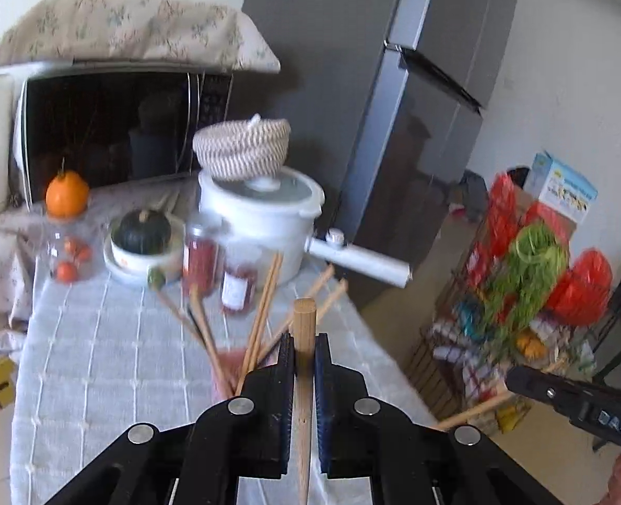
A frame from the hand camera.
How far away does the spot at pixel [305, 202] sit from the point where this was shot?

55.7 cm

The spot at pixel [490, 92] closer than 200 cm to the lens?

Yes

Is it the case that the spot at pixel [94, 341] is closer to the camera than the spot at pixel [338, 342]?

Yes

